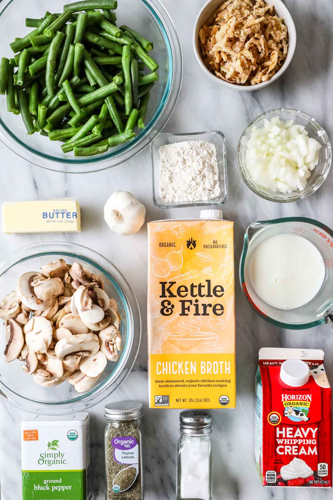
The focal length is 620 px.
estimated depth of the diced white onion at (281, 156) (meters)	0.695
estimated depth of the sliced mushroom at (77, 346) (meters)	0.654
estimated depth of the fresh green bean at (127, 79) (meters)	0.666
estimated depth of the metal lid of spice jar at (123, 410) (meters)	0.684
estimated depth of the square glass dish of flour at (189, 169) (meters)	0.711
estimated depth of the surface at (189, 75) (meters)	0.739
